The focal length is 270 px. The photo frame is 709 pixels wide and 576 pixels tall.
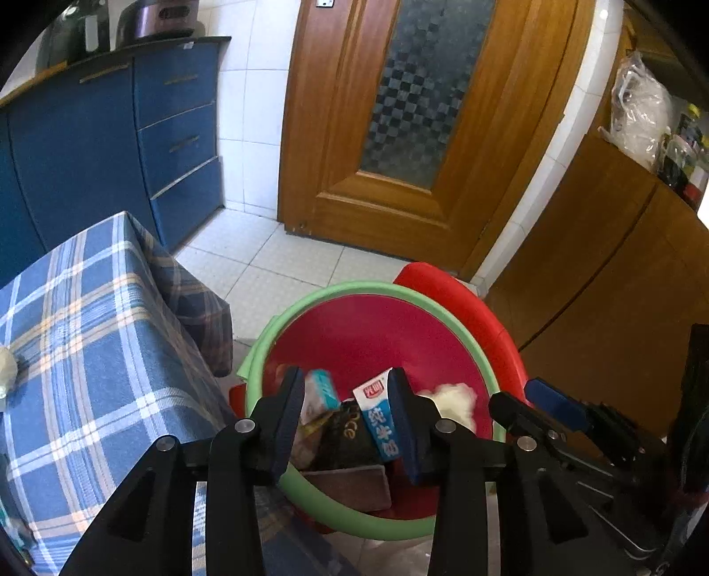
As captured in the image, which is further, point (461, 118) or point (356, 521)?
point (461, 118)

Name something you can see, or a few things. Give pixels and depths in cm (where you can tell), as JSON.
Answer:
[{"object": "red bin", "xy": [377, 336], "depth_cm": 33.2}, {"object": "table", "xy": [89, 336]}]

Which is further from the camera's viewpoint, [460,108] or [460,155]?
[460,155]

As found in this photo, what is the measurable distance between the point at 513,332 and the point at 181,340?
2.634 ft

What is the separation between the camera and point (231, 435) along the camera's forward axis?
0.07 metres

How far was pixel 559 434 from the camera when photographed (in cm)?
8.5

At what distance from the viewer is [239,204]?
1093 mm

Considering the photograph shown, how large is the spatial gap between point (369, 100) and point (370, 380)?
74.8 centimetres

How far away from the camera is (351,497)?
23.2 cm

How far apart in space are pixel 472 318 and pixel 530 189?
0.75 m

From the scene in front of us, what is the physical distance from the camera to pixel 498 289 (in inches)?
34.09

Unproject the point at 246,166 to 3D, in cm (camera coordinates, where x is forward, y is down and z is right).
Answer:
(95.0, -55.1, -41.0)

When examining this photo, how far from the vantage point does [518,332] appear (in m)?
0.67

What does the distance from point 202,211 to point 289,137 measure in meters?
0.48

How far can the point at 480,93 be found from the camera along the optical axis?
548 mm

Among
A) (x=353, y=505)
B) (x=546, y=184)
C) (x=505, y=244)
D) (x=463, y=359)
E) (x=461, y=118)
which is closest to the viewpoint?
(x=353, y=505)

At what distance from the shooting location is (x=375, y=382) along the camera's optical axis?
0.33 meters

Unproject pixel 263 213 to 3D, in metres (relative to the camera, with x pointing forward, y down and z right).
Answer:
(1.104, -0.390, -0.367)
